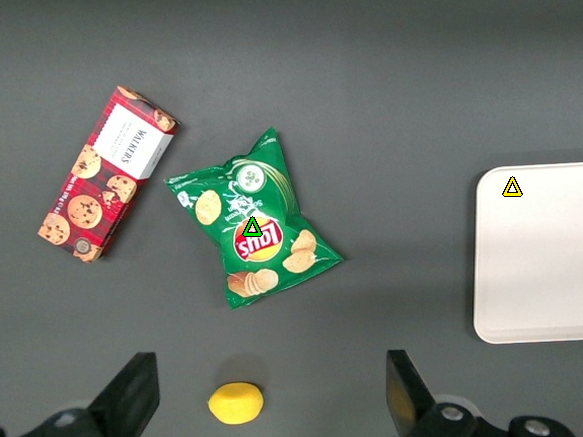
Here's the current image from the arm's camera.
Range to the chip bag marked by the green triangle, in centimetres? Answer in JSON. {"answer_cm": 50.3}
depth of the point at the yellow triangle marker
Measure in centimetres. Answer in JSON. {"answer_cm": 52.9}
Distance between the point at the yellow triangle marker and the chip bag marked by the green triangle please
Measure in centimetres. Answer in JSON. {"answer_cm": 35.5}
